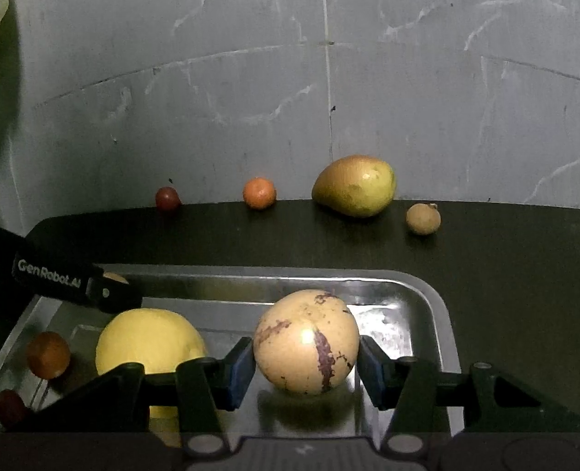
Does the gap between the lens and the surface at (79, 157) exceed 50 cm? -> No
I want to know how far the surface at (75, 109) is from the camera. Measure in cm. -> 26.8 cm
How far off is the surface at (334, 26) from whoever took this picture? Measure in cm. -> 21.7 cm
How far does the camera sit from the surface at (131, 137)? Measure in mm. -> 286 mm
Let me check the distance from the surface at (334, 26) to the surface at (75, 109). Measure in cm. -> 24.9 cm
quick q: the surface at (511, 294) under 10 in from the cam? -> Yes
